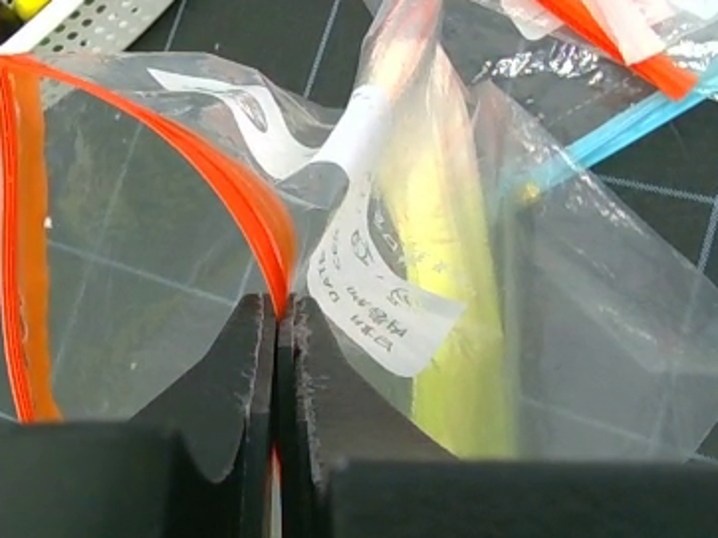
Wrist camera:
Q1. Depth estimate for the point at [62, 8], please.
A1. 0.39 m

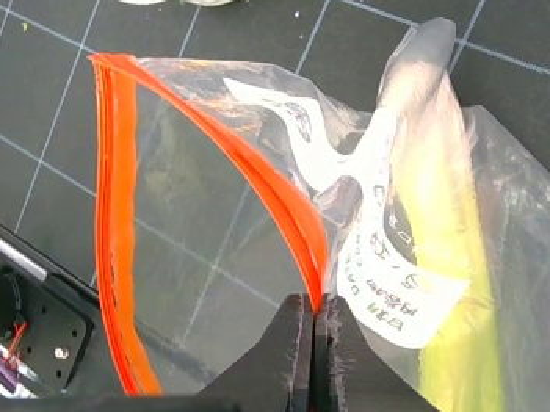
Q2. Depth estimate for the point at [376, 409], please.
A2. 0.08 m

